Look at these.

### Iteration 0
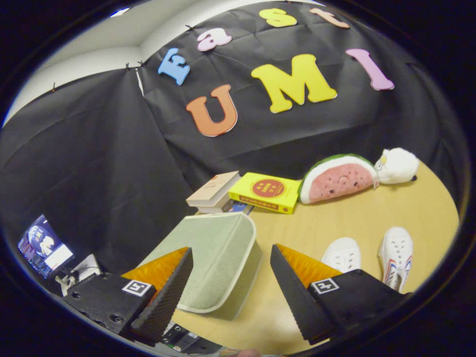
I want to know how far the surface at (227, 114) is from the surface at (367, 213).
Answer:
839 mm
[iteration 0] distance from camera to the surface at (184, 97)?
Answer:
893 mm
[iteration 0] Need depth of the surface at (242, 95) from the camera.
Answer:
750 mm

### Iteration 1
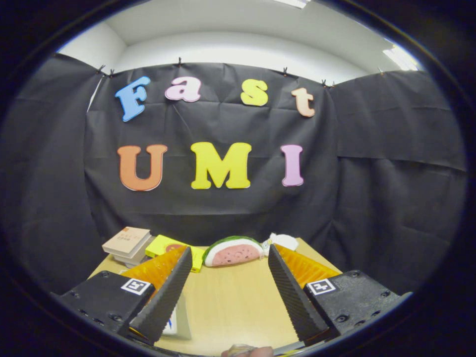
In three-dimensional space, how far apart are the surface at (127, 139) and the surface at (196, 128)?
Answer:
474 mm
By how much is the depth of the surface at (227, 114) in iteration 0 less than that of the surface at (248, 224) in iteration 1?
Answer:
140 mm
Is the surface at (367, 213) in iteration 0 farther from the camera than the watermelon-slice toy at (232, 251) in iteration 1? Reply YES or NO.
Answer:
NO
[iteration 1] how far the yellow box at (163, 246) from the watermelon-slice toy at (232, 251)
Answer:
325 mm
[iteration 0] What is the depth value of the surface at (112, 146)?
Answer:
782 mm
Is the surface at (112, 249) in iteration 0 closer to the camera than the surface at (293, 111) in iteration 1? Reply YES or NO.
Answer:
YES
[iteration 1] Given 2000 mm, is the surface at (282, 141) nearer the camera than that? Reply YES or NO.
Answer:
YES
